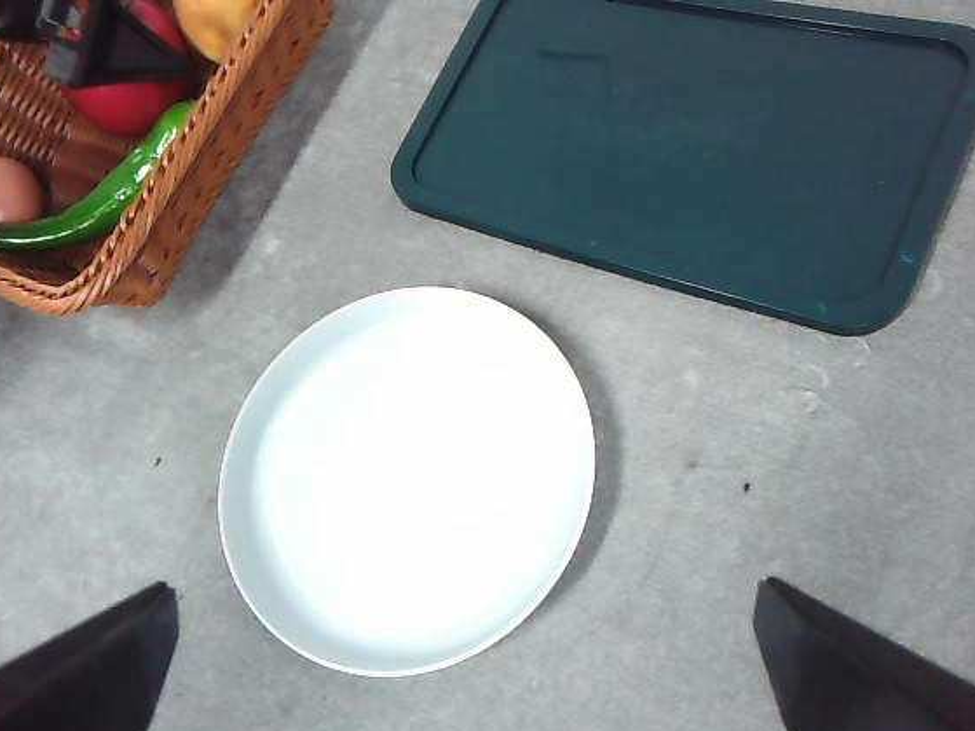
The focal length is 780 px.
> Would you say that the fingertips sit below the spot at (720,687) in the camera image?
No.
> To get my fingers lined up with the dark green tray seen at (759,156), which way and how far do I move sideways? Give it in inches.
Right by 5.6 in.
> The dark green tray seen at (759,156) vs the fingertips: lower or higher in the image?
Higher.
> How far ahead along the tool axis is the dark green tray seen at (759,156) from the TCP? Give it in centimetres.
About 30.0 cm.
